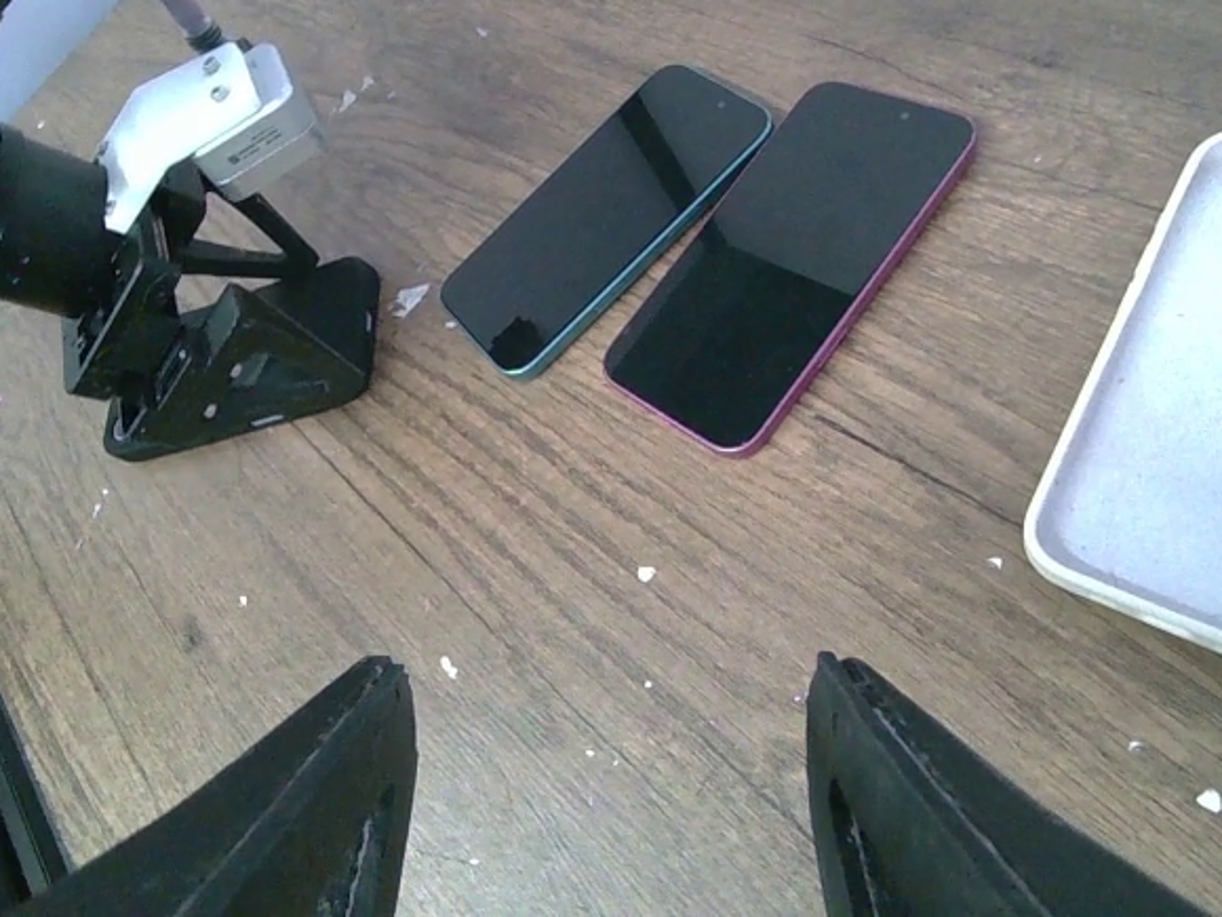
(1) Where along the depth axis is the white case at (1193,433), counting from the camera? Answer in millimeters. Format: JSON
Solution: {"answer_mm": 222}
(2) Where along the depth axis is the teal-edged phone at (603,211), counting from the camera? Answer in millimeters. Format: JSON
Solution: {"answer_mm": 337}
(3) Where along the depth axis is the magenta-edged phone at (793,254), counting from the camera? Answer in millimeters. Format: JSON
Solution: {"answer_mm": 291}
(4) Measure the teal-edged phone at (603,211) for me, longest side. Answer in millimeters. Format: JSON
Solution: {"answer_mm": 148}
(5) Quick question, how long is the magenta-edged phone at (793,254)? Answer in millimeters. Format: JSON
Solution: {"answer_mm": 146}
